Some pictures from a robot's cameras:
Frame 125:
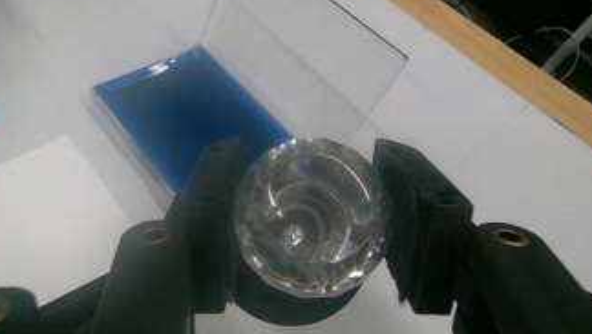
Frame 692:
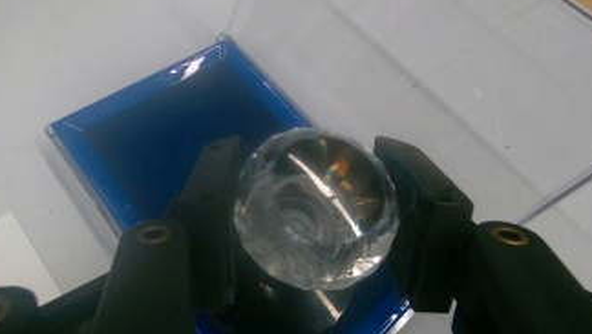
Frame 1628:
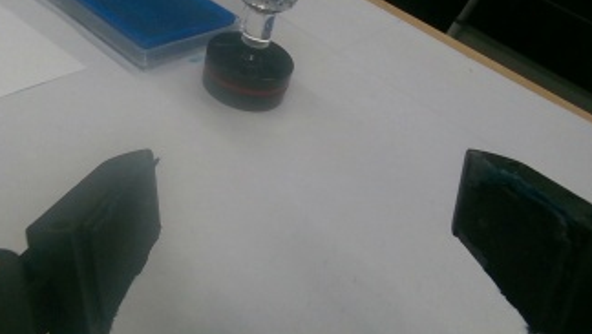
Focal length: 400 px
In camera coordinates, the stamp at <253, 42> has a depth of 0.221 m.
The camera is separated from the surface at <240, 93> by 0.223 m.
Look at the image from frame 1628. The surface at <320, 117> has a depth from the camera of 0.252 m.
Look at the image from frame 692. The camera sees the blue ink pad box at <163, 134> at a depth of 0.152 m.
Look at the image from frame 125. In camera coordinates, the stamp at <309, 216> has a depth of 0.089 m.
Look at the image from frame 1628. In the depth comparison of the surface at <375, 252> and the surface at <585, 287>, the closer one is the surface at <585, 287>.
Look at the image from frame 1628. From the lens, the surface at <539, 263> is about 0.075 m away.
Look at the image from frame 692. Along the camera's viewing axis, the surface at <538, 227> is 0.181 m out.
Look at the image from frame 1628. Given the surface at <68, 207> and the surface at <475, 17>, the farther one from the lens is the surface at <475, 17>.
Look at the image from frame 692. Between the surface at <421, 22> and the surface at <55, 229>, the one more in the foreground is the surface at <55, 229>.
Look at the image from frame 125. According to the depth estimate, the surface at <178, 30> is 0.322 m from the camera.
